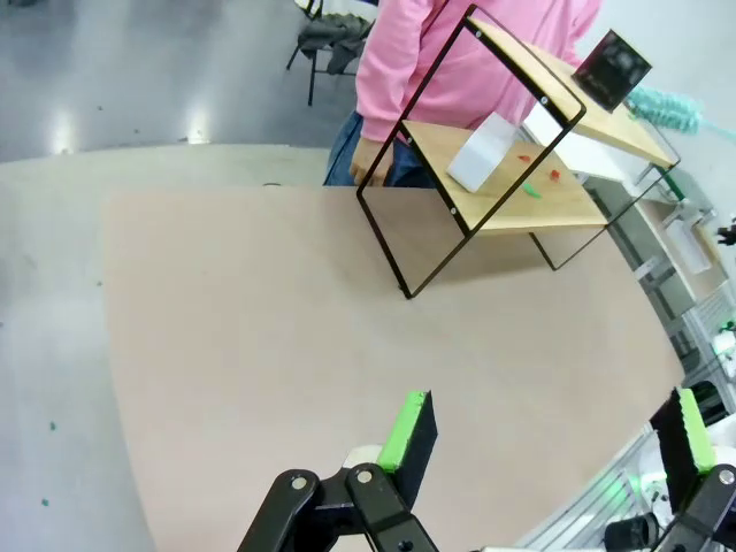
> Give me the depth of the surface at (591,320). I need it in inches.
The depth is 35.1 in.
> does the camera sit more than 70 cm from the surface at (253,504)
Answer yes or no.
no
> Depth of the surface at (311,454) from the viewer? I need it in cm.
Close to 47.5 cm.
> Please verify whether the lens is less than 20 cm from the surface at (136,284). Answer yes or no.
no
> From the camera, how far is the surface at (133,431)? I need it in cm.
35.3 cm.
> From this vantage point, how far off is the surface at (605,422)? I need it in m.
Depth: 0.726 m.
